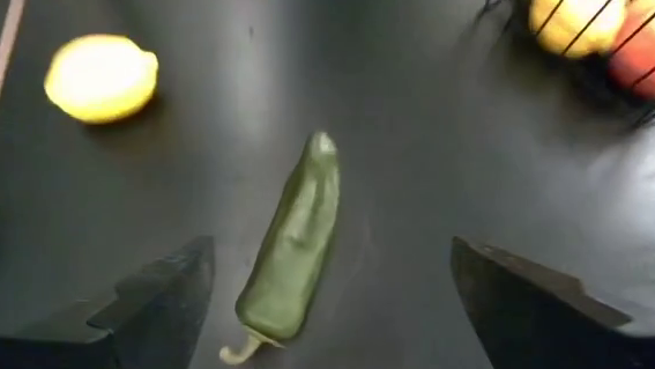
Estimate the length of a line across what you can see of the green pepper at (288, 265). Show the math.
Physical size: about 12.8 cm
Endpoints: (252, 355), (336, 150)
Size in the image = sqrt((336 - 252)^2 + (355 - 150)^2) = 222 px
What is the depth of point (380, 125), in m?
0.28
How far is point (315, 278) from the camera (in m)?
0.21
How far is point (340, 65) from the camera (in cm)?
30.2
